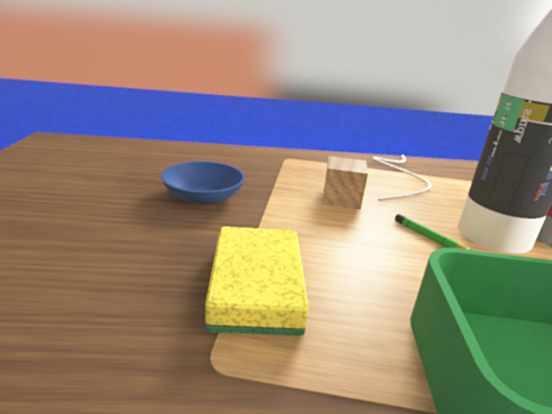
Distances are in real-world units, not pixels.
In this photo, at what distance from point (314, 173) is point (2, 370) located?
0.420m

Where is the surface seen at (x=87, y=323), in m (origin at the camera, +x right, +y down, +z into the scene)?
(-0.129, 0.079, 0.263)

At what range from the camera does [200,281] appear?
0.314m

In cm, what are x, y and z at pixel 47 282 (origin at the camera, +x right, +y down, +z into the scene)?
(-17.7, 5.8, 29.7)

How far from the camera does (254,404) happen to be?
0.219m

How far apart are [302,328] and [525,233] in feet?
0.882

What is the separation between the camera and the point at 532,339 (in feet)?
0.917

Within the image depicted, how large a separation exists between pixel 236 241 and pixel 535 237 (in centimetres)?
31.0

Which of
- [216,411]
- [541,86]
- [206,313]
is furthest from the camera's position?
[541,86]

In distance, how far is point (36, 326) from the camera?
0.256 metres

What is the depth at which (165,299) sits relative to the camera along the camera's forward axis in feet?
0.953

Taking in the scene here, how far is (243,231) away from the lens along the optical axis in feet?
1.115

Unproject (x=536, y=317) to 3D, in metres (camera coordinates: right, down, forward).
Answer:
(0.199, 0.085, 0.295)

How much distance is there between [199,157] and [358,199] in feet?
0.839

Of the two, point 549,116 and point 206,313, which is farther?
point 549,116

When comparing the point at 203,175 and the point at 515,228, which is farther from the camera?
the point at 203,175

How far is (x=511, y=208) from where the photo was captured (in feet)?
1.240

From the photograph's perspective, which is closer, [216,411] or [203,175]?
[216,411]

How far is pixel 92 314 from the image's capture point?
27.1cm

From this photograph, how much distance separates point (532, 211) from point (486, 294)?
13.9 centimetres

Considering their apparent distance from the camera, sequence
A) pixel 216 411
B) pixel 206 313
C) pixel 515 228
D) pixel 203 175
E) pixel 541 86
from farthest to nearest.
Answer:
pixel 203 175
pixel 515 228
pixel 541 86
pixel 206 313
pixel 216 411

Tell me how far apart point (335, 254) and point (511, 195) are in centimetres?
18.2

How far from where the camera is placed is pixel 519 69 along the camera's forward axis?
13.73 inches
